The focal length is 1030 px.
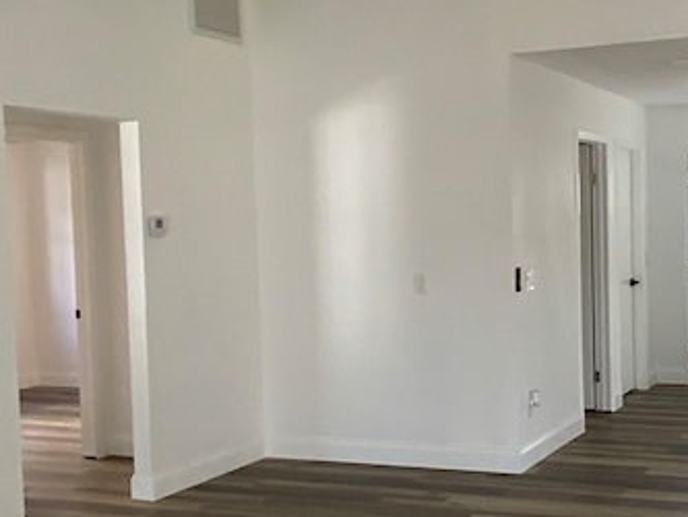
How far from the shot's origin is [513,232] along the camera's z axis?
5.99 metres

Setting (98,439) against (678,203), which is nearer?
(98,439)

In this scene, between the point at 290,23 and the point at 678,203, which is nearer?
the point at 290,23

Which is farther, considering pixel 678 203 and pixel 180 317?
pixel 678 203

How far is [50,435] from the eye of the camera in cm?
805

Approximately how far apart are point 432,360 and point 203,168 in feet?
5.92

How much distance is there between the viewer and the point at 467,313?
6.12 metres

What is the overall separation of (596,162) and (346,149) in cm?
235

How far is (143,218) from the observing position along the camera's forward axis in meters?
5.89

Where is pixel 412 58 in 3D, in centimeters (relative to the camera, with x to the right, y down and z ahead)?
(41, -120, 622)

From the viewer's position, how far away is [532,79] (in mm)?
6276

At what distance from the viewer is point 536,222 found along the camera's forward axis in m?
6.33

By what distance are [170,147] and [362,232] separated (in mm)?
1251

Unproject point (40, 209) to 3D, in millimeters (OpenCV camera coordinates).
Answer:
(-2969, -476, 10600)

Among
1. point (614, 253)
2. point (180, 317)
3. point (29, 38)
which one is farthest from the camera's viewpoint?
point (614, 253)

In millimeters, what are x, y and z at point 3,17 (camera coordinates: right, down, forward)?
(-1589, -1131, 5089)

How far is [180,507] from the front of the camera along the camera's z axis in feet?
18.7

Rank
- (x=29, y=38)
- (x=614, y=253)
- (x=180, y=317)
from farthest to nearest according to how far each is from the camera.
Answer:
(x=614, y=253), (x=180, y=317), (x=29, y=38)

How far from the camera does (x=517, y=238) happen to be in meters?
6.03

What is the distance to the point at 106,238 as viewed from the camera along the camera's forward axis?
726 centimetres

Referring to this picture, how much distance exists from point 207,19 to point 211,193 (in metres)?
1.04

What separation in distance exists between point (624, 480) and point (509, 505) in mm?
826

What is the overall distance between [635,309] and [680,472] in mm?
3180
